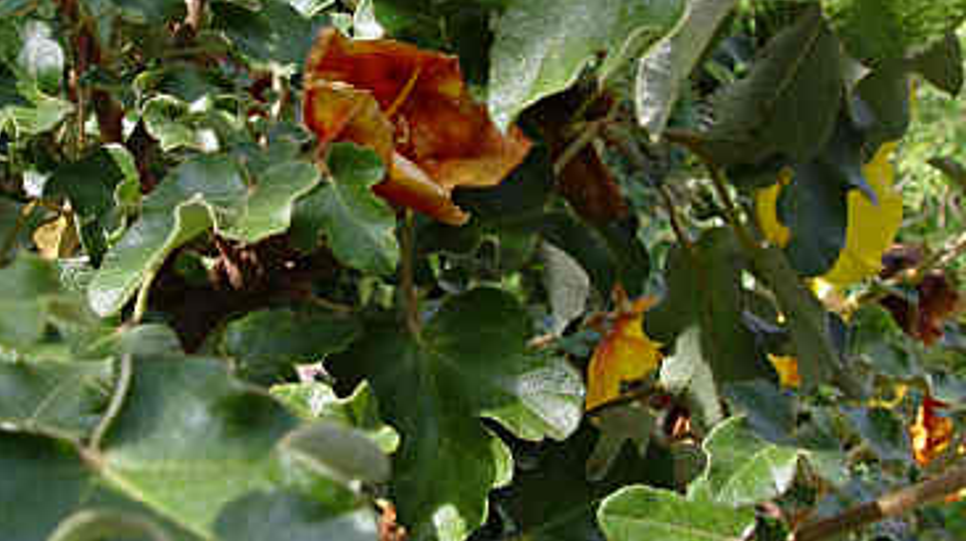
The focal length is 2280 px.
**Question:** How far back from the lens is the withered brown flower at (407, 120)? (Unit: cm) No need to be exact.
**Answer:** 45 centimeters

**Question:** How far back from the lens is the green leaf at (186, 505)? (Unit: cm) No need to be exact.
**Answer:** 29 centimeters

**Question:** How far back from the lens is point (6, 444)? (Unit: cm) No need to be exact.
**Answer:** 29 centimeters

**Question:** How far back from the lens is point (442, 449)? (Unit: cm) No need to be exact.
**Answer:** 44 centimeters

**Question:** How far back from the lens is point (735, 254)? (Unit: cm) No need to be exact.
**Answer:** 49 centimeters

